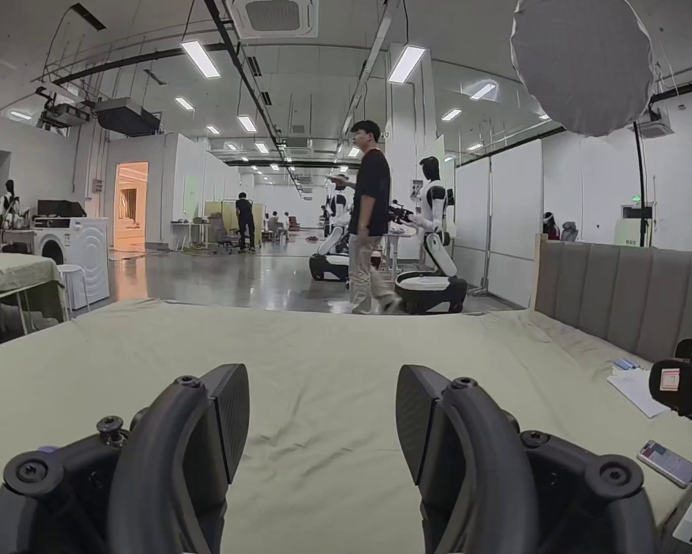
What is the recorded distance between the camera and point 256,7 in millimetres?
2090

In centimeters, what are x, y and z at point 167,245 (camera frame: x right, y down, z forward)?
(-461.6, -73.6, 648.2)

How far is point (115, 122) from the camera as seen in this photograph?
468.6cm

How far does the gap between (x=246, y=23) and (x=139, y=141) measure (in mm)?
5615

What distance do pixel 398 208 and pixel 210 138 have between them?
25.071 ft

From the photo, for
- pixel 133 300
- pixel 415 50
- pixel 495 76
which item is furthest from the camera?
pixel 495 76

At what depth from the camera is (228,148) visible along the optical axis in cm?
765.4

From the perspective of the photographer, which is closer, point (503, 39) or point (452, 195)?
point (452, 195)

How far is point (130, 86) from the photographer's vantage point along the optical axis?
16.824 ft

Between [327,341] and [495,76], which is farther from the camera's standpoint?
[495,76]

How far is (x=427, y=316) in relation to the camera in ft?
4.016

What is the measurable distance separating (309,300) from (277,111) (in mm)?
7545

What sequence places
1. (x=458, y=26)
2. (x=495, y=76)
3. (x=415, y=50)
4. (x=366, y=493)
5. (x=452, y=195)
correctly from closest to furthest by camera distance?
(x=366, y=493) → (x=452, y=195) → (x=415, y=50) → (x=458, y=26) → (x=495, y=76)

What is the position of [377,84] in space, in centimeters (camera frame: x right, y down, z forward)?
(94.0, -498.4, 638.9)

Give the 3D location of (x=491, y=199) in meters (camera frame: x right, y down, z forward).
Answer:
(1.891, -0.938, 3.332)

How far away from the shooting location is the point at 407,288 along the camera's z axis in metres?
2.786

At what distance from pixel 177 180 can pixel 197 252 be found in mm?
2037

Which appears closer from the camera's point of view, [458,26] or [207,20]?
[207,20]

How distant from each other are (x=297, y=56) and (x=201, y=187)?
463.1cm

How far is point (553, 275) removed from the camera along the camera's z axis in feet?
3.677

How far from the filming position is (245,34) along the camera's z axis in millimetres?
2588

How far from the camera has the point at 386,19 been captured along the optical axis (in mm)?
3351

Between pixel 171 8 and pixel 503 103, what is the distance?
909.6 centimetres
